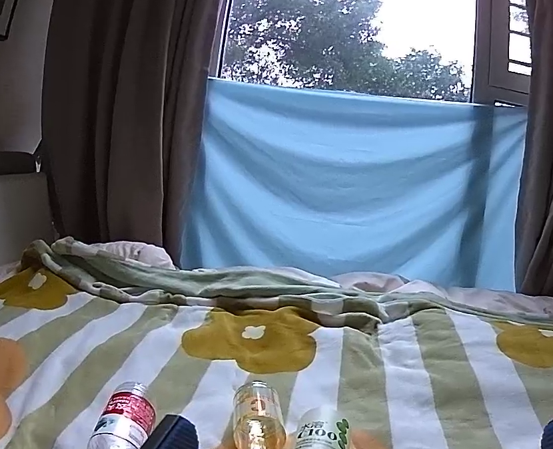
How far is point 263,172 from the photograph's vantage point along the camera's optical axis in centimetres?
132.0

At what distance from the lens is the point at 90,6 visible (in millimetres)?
1169

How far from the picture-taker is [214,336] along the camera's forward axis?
2.360 ft

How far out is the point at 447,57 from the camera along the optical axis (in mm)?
1226

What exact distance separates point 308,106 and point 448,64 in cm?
48.8

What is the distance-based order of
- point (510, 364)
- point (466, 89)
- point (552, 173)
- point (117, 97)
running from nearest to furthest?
point (510, 364)
point (552, 173)
point (117, 97)
point (466, 89)

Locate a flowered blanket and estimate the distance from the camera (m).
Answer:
(433, 382), 0.541 m

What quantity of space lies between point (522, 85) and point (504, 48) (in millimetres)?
144

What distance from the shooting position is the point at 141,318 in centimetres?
78.0

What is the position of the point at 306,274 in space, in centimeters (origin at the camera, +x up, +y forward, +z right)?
(-12.0, 98.3, 7.1)

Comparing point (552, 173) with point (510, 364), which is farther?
point (552, 173)

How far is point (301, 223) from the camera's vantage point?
131.0 cm

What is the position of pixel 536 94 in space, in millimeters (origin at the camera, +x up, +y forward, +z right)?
(430, 1010, 736)

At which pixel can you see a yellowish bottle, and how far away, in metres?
(256, 418), 0.450 metres

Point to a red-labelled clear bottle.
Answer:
(120, 425)

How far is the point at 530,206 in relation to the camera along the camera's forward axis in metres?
1.048

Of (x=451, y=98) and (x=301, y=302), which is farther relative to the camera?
(x=451, y=98)

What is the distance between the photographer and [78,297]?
828 mm

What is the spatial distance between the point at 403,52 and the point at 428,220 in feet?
1.905

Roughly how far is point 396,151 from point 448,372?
32.91 inches

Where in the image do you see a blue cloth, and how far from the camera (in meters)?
(354, 181), 1.273 meters
